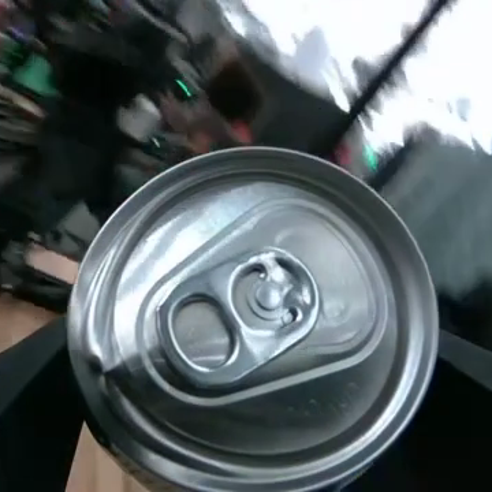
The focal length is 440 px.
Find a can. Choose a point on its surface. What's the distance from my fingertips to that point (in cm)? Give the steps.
Where the fingertips would meet: pixel (231, 327), depth ≈ 11.0 cm
Can: pixel (256, 323), depth ≈ 7.7 cm
Ahead = object depth − fingertip depth = 7.7 − 11.0 = -3.3 cm
Right of the fingertips ≈ 0.1 cm
Down from the fingertips ≈ -0.6 cm
Total distance = √(ahead² + right² + down²) = √((-3.3)² + 0.1² + (-0.6)²) = 3.4 cm
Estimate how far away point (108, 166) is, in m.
0.358
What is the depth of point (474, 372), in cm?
6.9
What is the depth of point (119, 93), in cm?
36.5
